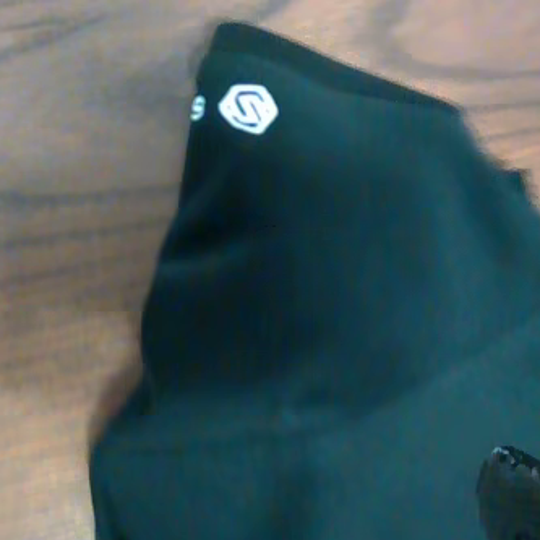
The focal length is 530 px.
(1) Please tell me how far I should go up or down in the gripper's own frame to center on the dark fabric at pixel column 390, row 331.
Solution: 24 millimeters down.
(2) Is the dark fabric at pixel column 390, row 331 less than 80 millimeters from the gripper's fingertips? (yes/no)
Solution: No.
